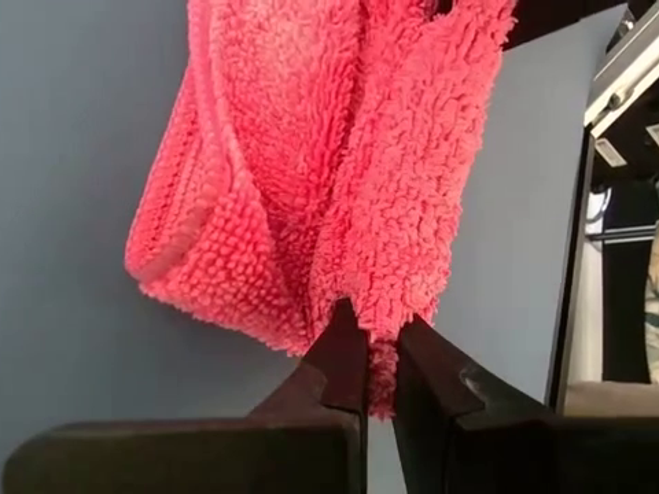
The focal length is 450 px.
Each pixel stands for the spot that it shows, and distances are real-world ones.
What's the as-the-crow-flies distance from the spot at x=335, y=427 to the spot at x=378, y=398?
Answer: 6.0 cm
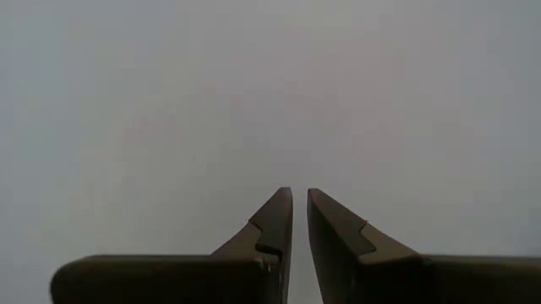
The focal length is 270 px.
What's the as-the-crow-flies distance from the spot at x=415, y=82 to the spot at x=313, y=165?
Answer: 6.7 cm
